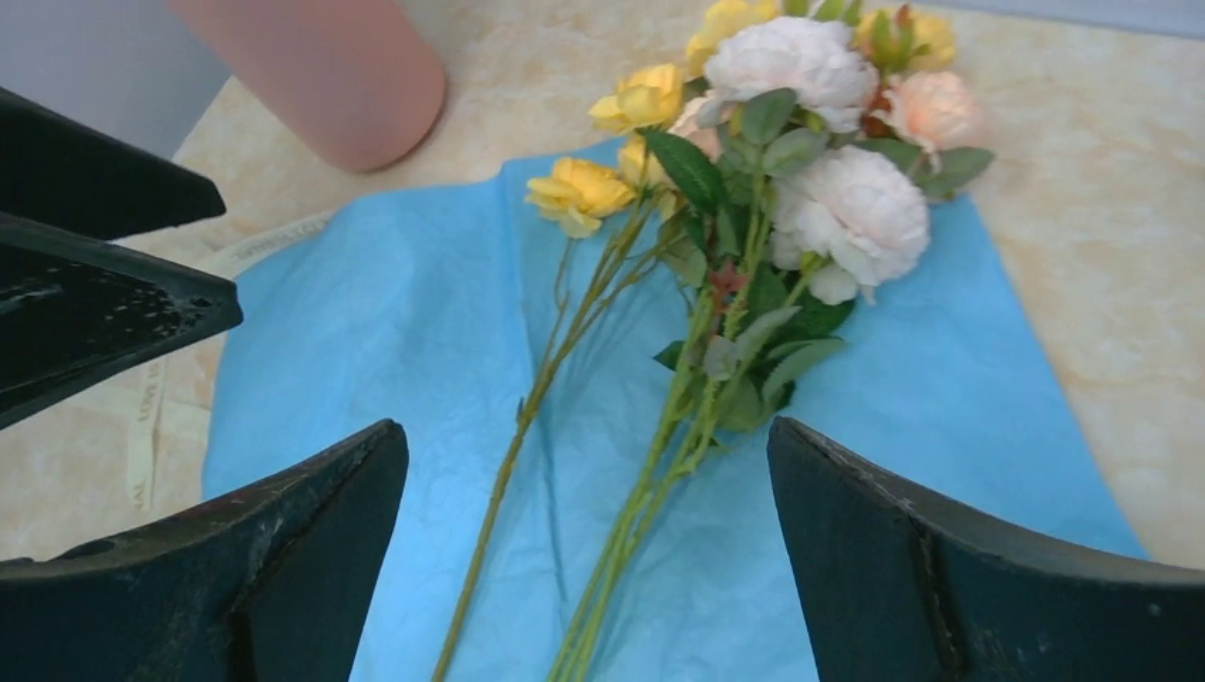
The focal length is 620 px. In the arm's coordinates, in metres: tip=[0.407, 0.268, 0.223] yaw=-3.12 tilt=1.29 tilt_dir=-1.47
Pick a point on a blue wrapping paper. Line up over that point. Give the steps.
Blue wrapping paper: at (395, 327)
Spot straight below the gripper: (699, 528)
Gap right in the image ≈ -0.202 m
Gap up in the image ≈ 0.142 m
Image right, in the arm's axes = (cos(yaw), sin(yaw)) = (cos(-3.12), sin(-3.12)) = (-1.000, -0.022)
Image up, in the arm's axes = (-sin(yaw), cos(yaw)) = (0.022, -1.000)
Move = gap right × image right + gap up × image up = -0.202 × (-1.000, -0.022) + 0.142 × (0.022, -1.000) = (0.205, -0.138) m
Goal = tip + move = (0.407, 0.268) + (0.205, -0.138) = (0.612, 0.130) m
Distance to move = √(0.205² + (-0.138)²) = 0.247 m
Lined up before the move (within 0.02 m)? 0.247 ≥ 0.02, so no
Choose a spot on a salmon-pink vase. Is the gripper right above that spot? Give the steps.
Salmon-pink vase: at (333, 57)
Spot straight below the gripper: (699, 528)
Gap right in the image ≈ -0.204 m
Gap up in the image ≈ 0.290 m
Image right, in the arm's axes = (cos(yaw), sin(yaw)) = (cos(-3.12), sin(-3.12)) = (-1.000, -0.022)
Image up, in the arm's axes = (-sin(yaw), cos(yaw)) = (0.022, -1.000)
Move = gap right × image right + gap up × image up = -0.204 × (-1.000, -0.022) + 0.290 × (0.022, -1.000) = (0.210, -0.286) m
Goal = tip + move = (0.407, 0.268) + (0.210, -0.286) = (0.617, -0.018) m
Distance to move = √(0.210² + (-0.286)²) = 0.355 m
Lined up (within 0.02 m)? 0.355 ≥ 0.02, so no
